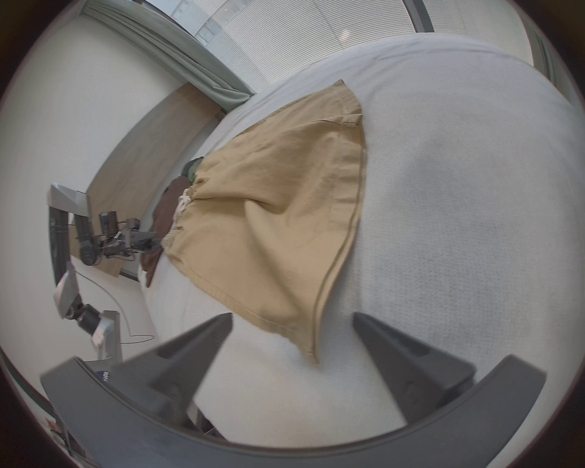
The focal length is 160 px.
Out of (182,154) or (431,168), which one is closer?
(431,168)

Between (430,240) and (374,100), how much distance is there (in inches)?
8.34

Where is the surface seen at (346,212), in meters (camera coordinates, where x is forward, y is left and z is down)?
(0.124, -0.045, -0.018)

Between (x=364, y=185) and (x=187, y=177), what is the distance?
62.1cm

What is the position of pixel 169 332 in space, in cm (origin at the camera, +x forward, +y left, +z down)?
(21.4, 22.2, 17.8)

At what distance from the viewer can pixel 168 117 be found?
0.771 metres

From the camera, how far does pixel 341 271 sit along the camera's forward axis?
10.9 centimetres

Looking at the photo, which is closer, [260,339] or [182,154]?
[260,339]

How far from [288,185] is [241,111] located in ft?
2.946

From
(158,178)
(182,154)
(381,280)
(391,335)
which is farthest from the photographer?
(182,154)

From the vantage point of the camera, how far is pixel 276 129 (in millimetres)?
261

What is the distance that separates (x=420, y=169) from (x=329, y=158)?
8.6cm

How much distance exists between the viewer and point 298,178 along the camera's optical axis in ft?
0.539

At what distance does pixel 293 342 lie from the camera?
104 mm

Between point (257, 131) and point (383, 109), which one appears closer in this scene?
point (383, 109)

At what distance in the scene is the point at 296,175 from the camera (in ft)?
0.541

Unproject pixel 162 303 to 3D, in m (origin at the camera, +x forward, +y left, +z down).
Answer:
(0.274, 0.286, 0.154)

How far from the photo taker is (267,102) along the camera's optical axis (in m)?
0.502

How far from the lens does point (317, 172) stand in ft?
0.508

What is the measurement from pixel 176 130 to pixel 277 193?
49.34 inches

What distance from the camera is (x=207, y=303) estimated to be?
0.181 metres

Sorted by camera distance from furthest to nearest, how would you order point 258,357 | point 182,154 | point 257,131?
point 182,154 > point 257,131 > point 258,357

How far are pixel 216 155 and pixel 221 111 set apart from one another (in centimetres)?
119.1
